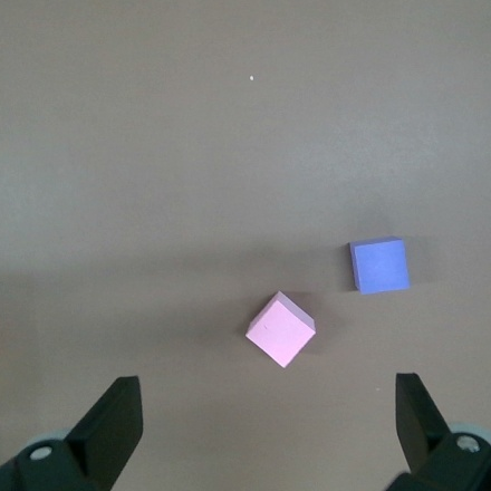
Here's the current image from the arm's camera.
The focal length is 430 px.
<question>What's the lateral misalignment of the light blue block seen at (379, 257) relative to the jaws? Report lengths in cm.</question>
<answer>Approximately 11.3 cm to the right.</answer>
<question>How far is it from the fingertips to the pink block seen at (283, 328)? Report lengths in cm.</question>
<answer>The fingertips are 36.8 cm from the pink block seen at (283, 328).</answer>
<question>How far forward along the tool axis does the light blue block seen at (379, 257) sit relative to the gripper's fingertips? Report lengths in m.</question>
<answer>Close to 0.352 m.</answer>
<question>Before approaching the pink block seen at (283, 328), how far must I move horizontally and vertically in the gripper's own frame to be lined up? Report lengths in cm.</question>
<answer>To center the pink block seen at (283, 328) on the tool axis, the gripper moves 0.2 cm to the left and 10.8 cm down.</answer>
